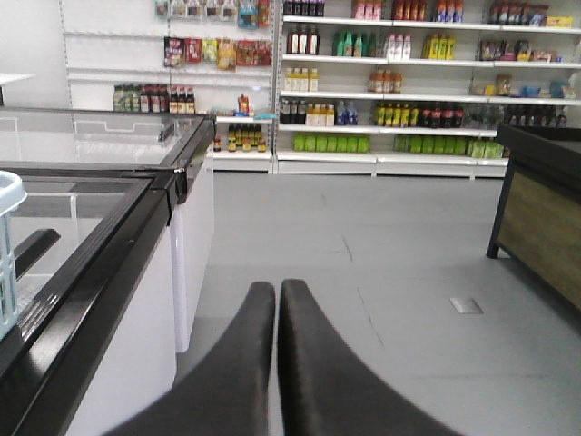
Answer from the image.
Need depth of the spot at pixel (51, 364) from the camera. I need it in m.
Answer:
About 0.40 m
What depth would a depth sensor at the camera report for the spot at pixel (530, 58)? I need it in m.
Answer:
About 3.90 m
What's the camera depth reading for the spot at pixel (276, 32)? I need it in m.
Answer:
About 3.91 m
